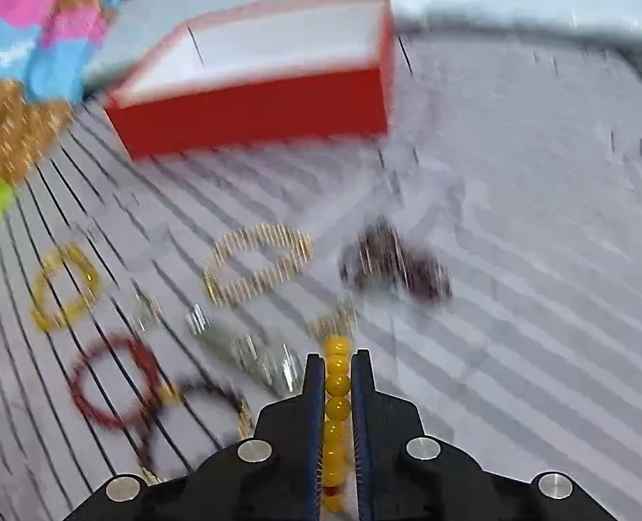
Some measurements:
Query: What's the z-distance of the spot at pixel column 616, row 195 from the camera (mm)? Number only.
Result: 220
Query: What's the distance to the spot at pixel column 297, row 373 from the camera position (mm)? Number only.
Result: 199
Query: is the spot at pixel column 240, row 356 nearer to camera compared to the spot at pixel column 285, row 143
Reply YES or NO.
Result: YES
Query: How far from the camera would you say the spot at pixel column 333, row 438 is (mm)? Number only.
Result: 112
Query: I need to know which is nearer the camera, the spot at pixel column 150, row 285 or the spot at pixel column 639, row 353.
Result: spot at pixel column 639, row 353
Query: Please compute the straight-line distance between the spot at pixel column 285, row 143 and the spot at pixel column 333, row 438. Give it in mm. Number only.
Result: 245
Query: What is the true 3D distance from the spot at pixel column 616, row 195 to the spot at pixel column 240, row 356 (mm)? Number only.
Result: 244
